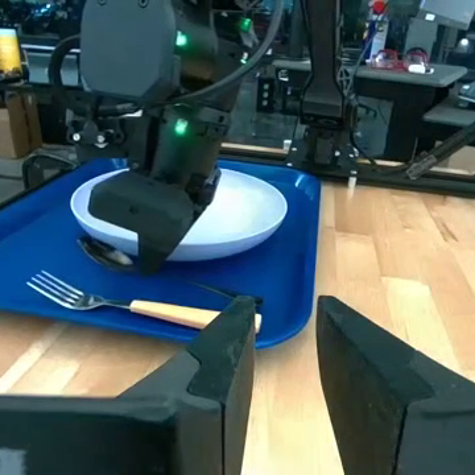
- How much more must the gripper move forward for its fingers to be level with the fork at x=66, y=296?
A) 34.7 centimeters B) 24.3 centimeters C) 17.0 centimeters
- B)
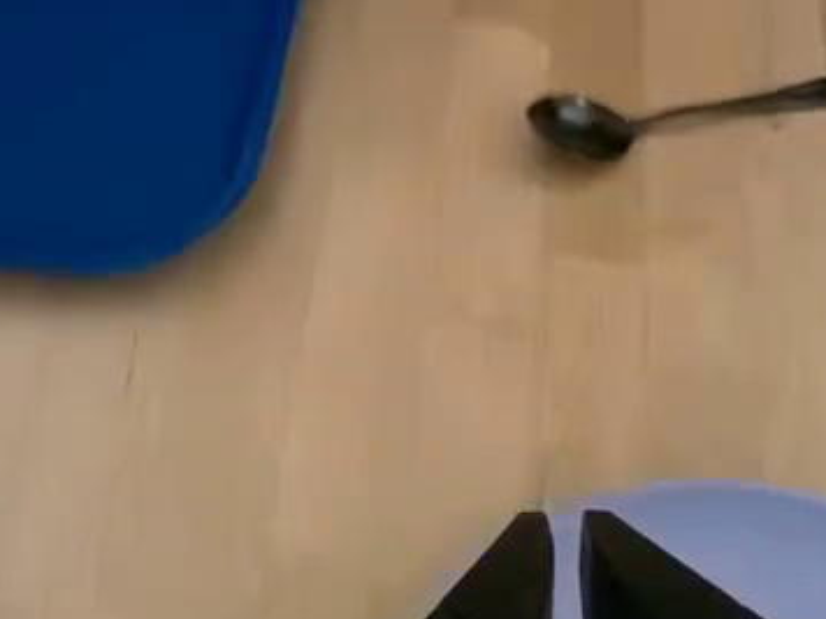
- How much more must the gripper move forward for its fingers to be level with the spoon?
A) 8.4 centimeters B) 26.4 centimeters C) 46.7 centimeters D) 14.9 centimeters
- B)
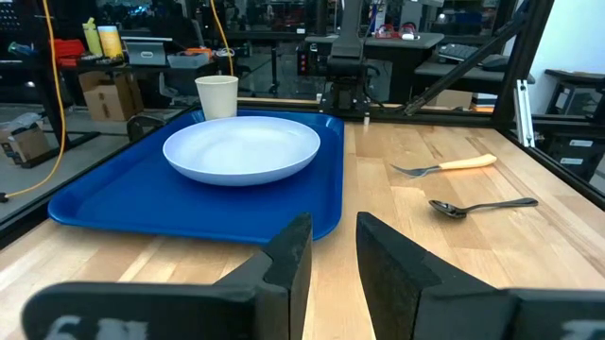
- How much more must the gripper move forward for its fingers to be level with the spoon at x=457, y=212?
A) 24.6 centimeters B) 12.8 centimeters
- A)
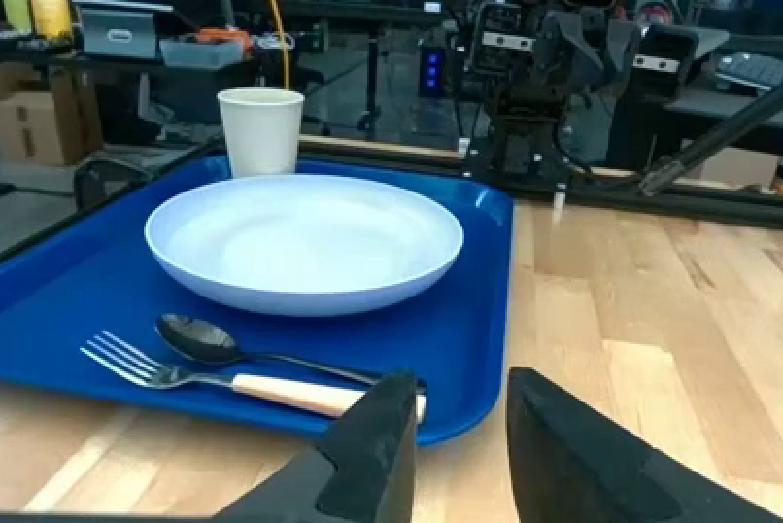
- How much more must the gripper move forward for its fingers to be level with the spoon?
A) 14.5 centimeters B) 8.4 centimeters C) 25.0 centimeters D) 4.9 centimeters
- C)
